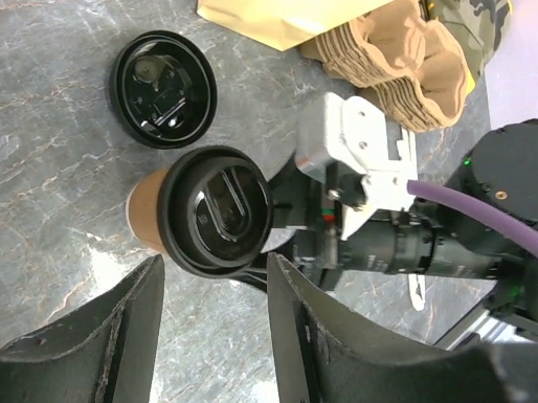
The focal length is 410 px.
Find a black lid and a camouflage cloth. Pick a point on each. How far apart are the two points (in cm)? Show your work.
Black lid: pixel (162, 88), depth ~ 33.3 cm
Camouflage cloth: pixel (469, 1), depth ~ 60.3 cm
Difference in the image plane ~ 46.9 cm
Depth difference = 60.3 - 33.3 = 27.0 cm
Distance = sqrt(difference in the image plane**2 + depth difference**2) = sqrt(46.9**2 + 27.0**2) = 54.1 cm
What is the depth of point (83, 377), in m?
0.06
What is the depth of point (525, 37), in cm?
69.0
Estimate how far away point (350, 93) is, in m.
0.49
